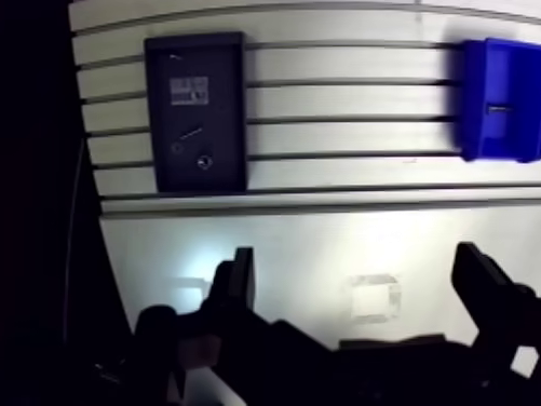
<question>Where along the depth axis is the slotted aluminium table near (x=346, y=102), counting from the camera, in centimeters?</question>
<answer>52.3 cm</answer>
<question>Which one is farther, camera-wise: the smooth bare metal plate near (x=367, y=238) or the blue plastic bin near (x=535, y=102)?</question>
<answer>the smooth bare metal plate</answer>
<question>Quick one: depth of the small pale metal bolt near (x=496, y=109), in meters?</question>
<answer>0.506 m</answer>
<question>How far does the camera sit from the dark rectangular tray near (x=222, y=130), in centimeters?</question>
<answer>54.0 cm</answer>
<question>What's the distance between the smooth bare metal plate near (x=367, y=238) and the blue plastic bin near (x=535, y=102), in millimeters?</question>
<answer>309 mm</answer>
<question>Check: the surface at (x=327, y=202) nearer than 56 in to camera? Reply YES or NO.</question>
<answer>YES</answer>
